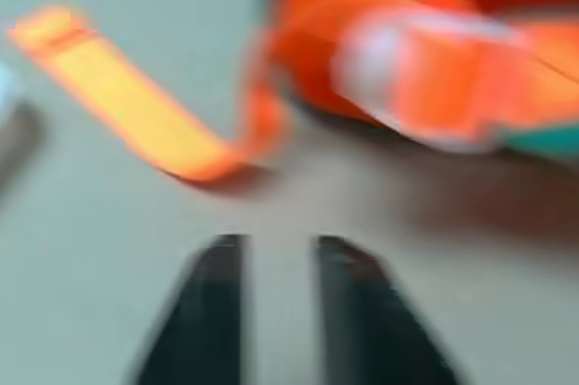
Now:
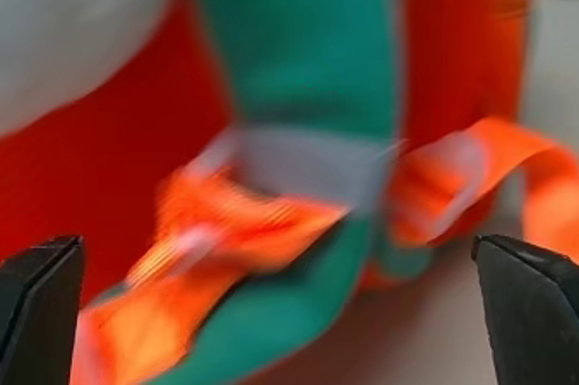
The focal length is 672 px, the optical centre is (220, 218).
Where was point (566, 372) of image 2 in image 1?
on the gripper
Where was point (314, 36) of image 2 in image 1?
out of view
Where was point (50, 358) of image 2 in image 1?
on the gripper
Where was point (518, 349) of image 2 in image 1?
on the gripper
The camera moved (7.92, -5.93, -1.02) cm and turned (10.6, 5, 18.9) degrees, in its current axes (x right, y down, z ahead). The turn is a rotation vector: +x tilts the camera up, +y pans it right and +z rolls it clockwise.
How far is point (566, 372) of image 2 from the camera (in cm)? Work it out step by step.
In image 1: it moves with the camera, so can't triangulate
Depth ≈ 8.8 cm
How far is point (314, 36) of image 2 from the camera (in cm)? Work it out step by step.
In image 1: out of view, so can't triangulate
Depth ≈ 13.0 cm
